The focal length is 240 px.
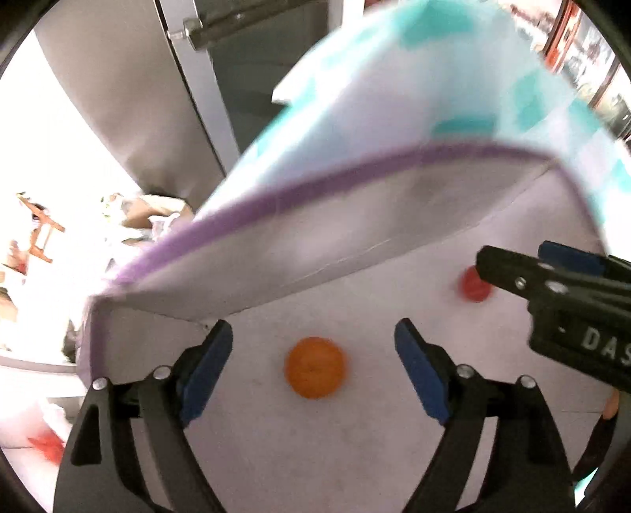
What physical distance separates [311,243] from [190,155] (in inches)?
20.97

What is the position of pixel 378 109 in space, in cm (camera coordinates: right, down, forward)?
(3.7, -8.7, 11.8)

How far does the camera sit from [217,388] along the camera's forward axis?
162 millimetres

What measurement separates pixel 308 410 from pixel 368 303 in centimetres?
9.7

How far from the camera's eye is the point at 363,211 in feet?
0.41

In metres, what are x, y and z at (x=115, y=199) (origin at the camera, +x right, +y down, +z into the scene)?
(-0.809, -0.248, 0.719)

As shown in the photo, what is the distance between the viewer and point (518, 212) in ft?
0.58

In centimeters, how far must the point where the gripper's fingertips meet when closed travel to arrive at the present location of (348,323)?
5.9

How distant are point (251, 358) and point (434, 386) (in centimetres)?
14.0

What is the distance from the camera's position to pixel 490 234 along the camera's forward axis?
0.671ft

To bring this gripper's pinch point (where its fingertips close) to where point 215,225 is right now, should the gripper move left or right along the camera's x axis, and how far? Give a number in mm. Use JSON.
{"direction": "left", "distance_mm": 40}

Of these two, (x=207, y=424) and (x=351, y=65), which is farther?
(x=207, y=424)

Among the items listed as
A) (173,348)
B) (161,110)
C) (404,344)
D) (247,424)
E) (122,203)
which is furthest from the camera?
(122,203)

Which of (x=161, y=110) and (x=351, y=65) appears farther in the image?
(x=161, y=110)

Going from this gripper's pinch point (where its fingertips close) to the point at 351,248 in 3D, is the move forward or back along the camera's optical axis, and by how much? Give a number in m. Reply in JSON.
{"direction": "forward", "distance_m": 0.025}

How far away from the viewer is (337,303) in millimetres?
187

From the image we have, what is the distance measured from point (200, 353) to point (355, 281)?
13.8cm

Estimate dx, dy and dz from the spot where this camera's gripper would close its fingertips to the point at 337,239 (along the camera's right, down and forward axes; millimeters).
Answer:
(13, -47, 9)

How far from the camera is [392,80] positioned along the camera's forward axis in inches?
4.16

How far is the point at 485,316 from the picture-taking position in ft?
0.59

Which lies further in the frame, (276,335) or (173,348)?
(276,335)

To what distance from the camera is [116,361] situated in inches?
3.03

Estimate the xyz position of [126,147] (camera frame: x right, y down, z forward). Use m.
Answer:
(-0.589, -0.354, 0.531)

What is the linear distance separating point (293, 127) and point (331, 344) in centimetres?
13.6

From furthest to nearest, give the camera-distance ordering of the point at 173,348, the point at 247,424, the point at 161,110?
the point at 161,110
the point at 247,424
the point at 173,348

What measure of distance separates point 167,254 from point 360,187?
0.09m

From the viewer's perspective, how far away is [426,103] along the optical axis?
11.7cm
